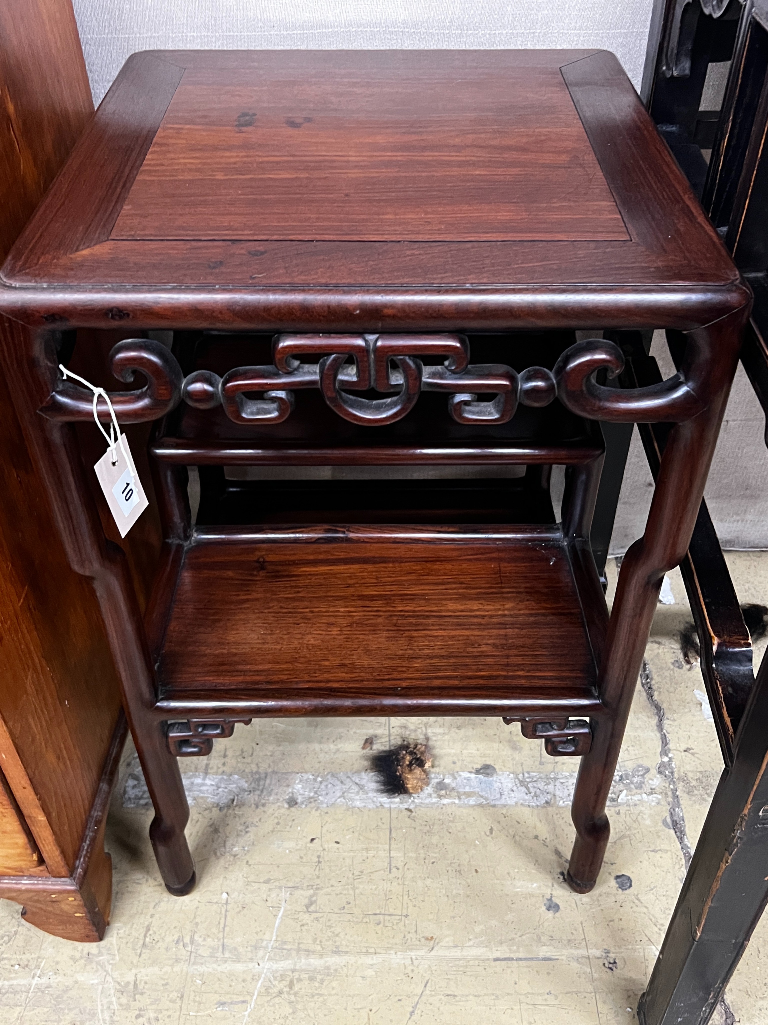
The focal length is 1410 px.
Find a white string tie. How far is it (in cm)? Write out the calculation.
Location: (113, 425)
Edges: (61, 363), (135, 476)
Size in pixels = √((135 − 61)² + (476 − 363)²) = 135 px
Real size ≈ 8.0 cm
Depth = focal length × real size / size in pixels = 1410 × 8.0 / 135 = 83.6 cm
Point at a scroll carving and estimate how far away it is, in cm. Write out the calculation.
Location: (378, 375)
Edges: (55, 386), (690, 386)
Size in pixels = 690 − 55 = 635 px
Real size ≈ 35.7 cm
Depth = focal length × real size / size in pixels = 1410 × 35.7 / 635 = 79.3 cm
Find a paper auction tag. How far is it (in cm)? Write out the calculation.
Location: (121, 485)
Edges: (113, 435), (127, 532)
Size in pixels = √((127 − 113)² + (532 − 435)²) = 98 px
Real size ≈ 6.0 cm
Depth = focal length × real size / size in pixels = 1410 × 6.0 / 98 = 86.3 cm
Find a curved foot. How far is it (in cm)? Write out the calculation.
Location: (587, 851)
Edges: (581, 893), (588, 755)
Size in pixels = √((588 − 581)² + (893 − 755)²) = 138 px
Real size ≈ 10.6 cm
Depth = focal length × real size / size in pixels = 1410 × 10.6 / 138 = 108.3 cm
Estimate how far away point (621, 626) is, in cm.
91.7
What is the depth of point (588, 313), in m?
0.77
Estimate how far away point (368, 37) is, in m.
1.09
